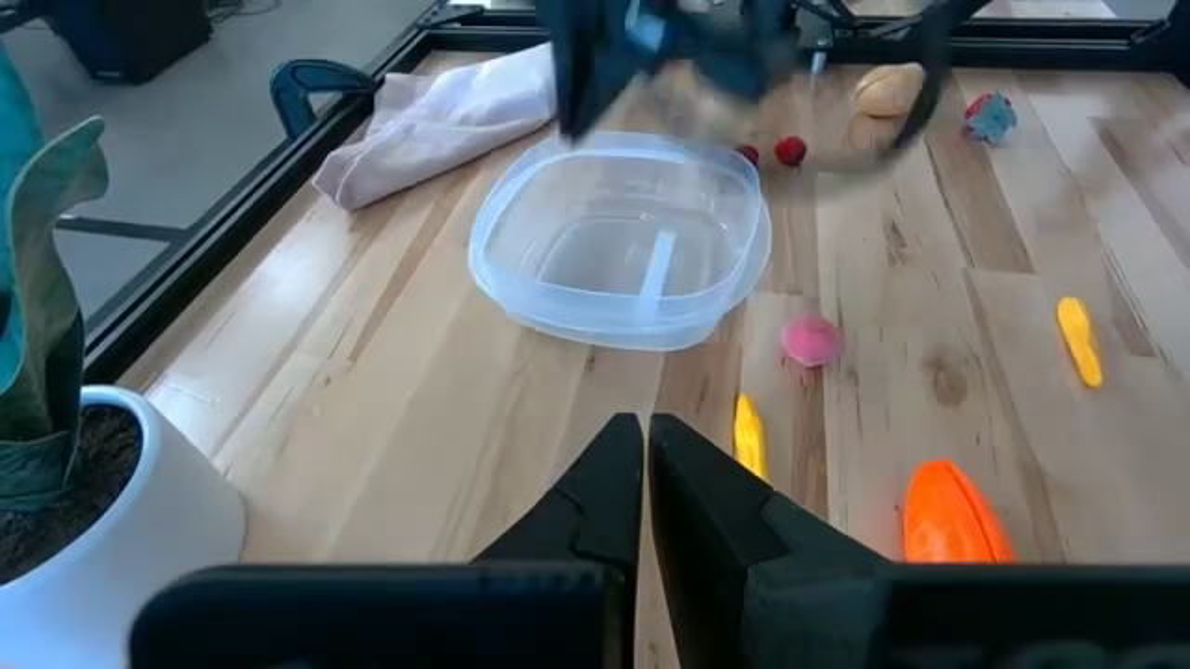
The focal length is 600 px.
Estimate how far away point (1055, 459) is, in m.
0.288
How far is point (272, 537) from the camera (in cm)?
28.4
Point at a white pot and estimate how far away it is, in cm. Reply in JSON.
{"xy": [75, 467], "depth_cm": 22.0}
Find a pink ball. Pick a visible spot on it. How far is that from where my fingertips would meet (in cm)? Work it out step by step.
Where the fingertips would meet: pixel (655, 445), depth ~ 11.0 cm
Pink ball: pixel (809, 339), depth ~ 34.3 cm
Forward = object depth - fingertip depth = 34.3 - 11.0 = 23.3 cm
Right of the fingertips ~ 11.0 cm
Down from the fingertips ~ -2.0 cm
Straight-line distance = sqrt(forward**2 + right**2 + down**2) = sqrt(23.3**2 + 11.0**2 + (-2.0)**2) = 25.8 cm
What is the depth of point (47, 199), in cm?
14.0
